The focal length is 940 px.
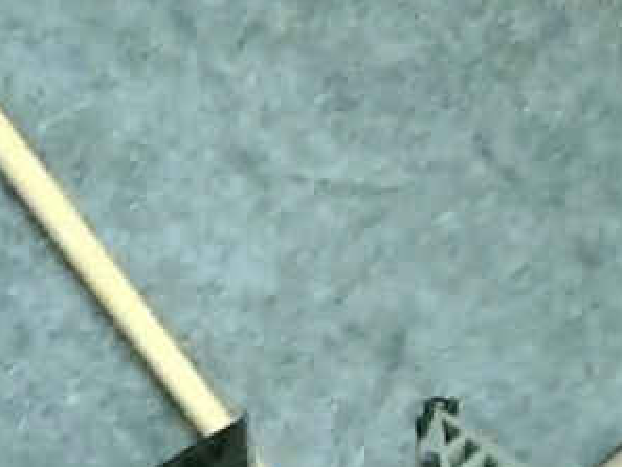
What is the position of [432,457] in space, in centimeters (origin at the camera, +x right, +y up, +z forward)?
(1.5, -2.7, 11.4)

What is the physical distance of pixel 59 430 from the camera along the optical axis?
0.168 metres

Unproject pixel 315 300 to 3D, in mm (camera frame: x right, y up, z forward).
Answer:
(1, -13, 178)

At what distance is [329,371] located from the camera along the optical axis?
7.09 inches

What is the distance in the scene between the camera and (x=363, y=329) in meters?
0.181

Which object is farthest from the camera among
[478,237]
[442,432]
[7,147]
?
[478,237]

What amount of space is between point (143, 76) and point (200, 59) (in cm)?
1.0

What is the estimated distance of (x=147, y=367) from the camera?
0.561 feet

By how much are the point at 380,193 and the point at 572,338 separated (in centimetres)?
5.1

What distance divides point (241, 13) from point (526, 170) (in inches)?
2.47

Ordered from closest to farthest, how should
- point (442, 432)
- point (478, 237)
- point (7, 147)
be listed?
point (442, 432) → point (7, 147) → point (478, 237)

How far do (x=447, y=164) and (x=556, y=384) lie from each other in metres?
0.051

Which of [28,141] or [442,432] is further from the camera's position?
[28,141]

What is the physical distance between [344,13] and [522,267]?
0.060 metres

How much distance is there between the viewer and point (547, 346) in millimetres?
192

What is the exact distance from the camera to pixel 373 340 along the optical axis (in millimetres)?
182

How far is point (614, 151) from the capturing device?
0.629 feet

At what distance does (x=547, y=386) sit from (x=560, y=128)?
0.170 ft

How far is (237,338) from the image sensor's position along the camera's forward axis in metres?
0.175

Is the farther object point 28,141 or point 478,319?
point 478,319

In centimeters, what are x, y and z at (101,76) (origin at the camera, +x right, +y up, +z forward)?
(-3.6, 2.7, 16.6)

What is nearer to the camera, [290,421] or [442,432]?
[442,432]

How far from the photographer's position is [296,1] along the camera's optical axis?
0.174 meters
